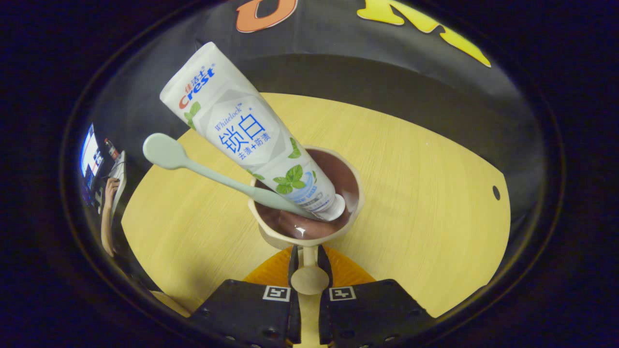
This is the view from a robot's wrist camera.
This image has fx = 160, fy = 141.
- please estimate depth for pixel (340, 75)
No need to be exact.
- 31 centimetres
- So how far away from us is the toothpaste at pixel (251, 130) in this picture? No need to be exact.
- 6 centimetres
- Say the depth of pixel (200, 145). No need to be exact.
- 34 centimetres
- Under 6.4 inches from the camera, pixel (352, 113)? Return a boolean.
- False
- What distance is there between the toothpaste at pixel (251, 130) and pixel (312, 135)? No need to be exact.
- 28 centimetres
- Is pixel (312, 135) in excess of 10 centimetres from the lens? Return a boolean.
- True
